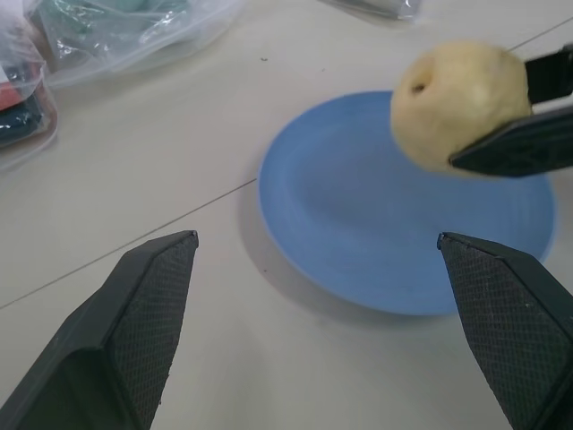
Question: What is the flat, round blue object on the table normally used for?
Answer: It is a plate, normally used for holding or serving food.

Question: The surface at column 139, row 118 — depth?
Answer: 34.8cm

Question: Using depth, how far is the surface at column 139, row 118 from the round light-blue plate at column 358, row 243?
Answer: 25.3cm

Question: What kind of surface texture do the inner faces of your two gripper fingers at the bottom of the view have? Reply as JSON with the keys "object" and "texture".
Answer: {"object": "gripper fingers", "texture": "fine mesh-like grid"}

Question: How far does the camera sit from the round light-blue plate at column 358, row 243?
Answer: 22.9cm

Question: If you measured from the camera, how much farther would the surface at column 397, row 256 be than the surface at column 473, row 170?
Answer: 6.1cm

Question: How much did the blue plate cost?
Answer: I can't tell the plate's price from this photo.

